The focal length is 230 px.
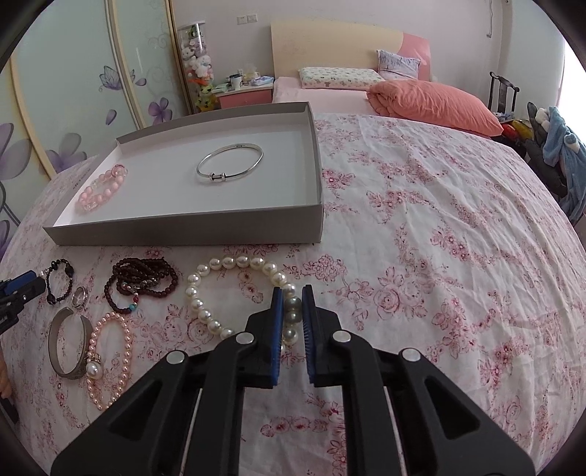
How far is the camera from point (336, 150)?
0.231 meters

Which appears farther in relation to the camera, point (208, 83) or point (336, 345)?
point (208, 83)

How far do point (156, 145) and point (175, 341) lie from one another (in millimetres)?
293

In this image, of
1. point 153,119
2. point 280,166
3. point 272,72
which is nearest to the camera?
point 280,166

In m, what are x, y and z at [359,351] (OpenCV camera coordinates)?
(0.023, 0.039, 0.068)

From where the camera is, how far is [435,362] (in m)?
0.093

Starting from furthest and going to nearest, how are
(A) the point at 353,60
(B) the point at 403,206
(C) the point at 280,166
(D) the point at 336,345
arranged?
(A) the point at 353,60
(C) the point at 280,166
(B) the point at 403,206
(D) the point at 336,345

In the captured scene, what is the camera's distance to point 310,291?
0.113 metres

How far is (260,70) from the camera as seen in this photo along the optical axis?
63.93 inches

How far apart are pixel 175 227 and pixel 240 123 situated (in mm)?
198

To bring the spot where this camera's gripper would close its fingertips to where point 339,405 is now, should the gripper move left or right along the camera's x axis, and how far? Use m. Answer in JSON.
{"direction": "right", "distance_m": 0.022}

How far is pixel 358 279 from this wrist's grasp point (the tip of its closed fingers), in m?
0.041

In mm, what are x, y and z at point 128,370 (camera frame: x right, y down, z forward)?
(-103, 84, 95)

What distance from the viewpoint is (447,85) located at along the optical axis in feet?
2.716

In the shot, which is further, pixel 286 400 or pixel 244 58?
pixel 244 58

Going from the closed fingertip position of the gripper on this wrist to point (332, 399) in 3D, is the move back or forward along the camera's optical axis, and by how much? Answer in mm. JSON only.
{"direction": "back", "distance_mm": 39}

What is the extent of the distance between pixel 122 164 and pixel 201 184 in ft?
0.634

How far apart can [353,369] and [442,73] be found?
2707mm

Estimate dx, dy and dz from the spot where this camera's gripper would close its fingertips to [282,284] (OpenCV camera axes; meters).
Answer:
(-0.007, -0.009, 0.002)

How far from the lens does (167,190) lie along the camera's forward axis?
0.203m

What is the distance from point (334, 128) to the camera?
269 mm

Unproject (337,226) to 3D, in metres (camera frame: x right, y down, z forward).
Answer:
(0.032, -0.008, 0.161)

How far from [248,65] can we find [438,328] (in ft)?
7.274

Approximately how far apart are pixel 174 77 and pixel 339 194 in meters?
2.173

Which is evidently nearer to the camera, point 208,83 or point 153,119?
point 153,119

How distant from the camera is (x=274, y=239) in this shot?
146 mm

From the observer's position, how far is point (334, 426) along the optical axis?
0.080 meters
